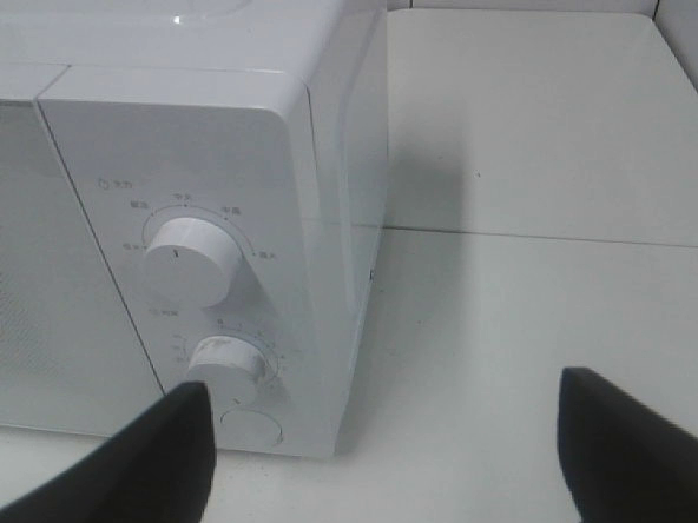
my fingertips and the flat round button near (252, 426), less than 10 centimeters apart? No
